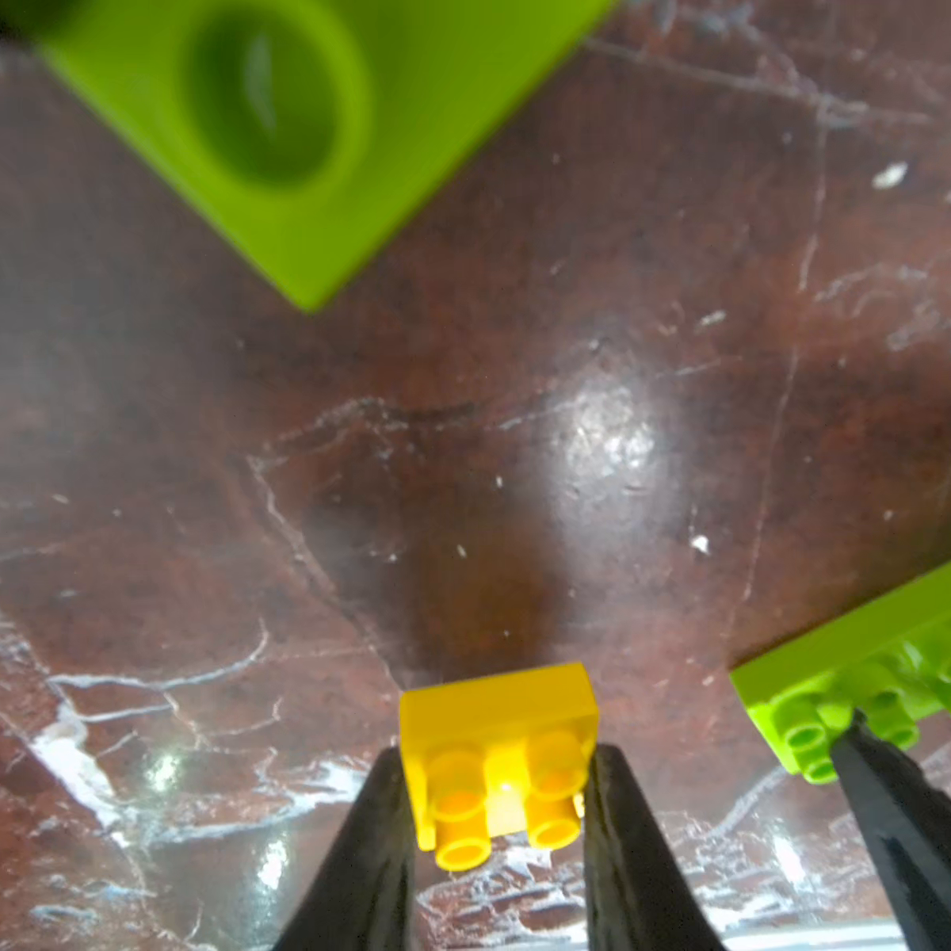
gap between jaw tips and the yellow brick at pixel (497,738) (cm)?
1.6 centimetres
